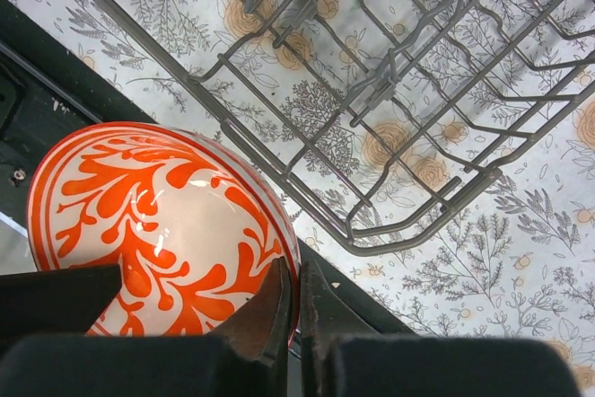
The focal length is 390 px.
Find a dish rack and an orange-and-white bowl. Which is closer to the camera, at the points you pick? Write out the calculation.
Dish rack: at (371, 92), depth ≈ 30.7 cm
Orange-and-white bowl: at (150, 202), depth ≈ 18.1 cm
Depths: 18.1 < 30.7
Answer: orange-and-white bowl
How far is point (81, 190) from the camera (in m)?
0.161
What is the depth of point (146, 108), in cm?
32.0
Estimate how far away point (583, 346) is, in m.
0.364
